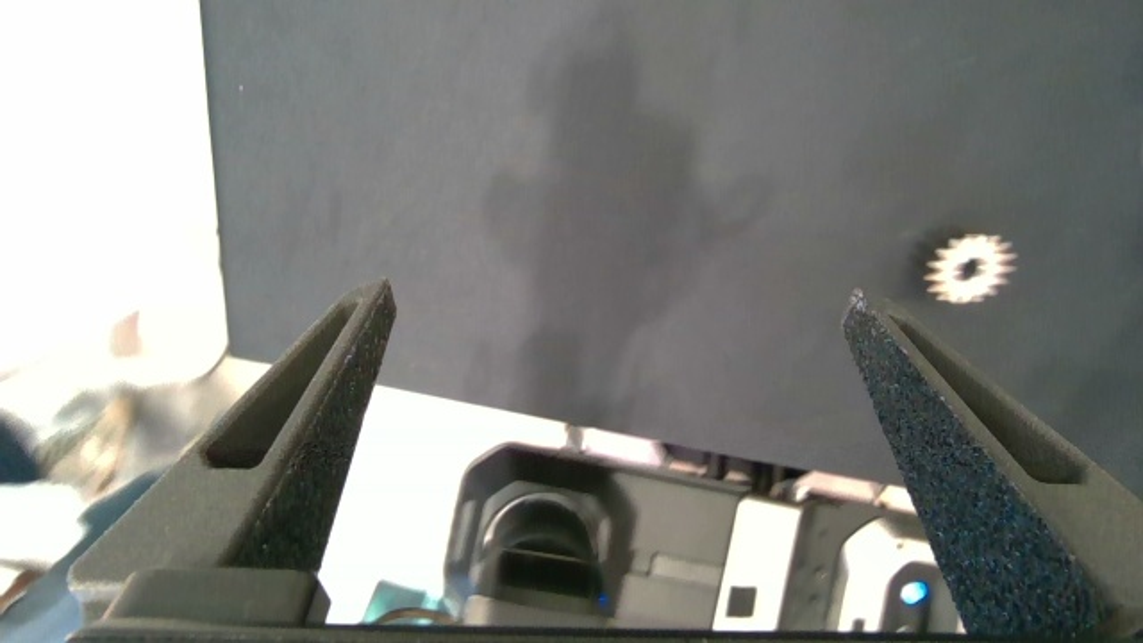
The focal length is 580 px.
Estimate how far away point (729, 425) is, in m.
0.409
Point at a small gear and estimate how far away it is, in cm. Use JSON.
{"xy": [970, 267], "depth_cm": 33.6}
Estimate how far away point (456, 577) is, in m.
0.487
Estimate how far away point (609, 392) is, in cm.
40.3
